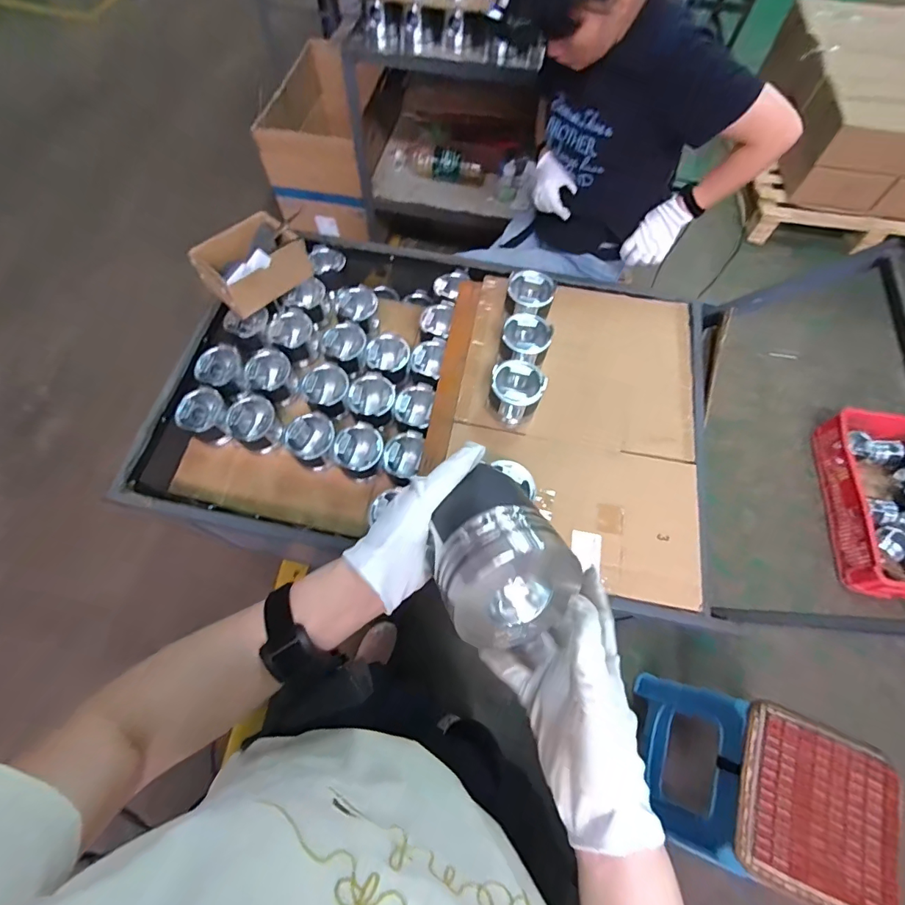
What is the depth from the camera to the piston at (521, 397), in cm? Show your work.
Opposite edges: (514, 359), (514, 427)
True size parallel to the image plane ≈ 13.2 cm
Size in the image = 427 − 359 = 68 px
Focal length ≈ 450 px
Distance = focal length × true size / size in the image = 450 × 13.2 / 68 = 87.4 cm
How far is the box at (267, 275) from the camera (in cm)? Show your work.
Opposite edges: (208, 290), (299, 237)
True size parallel to the image plane ≈ 23.4 cm
Size in the image = √((299 − 208)² + (290 − 237)²) = 105 px
Distance = focal length × true size / size in the image = 450 × 23.4 / 105 = 100.3 cm
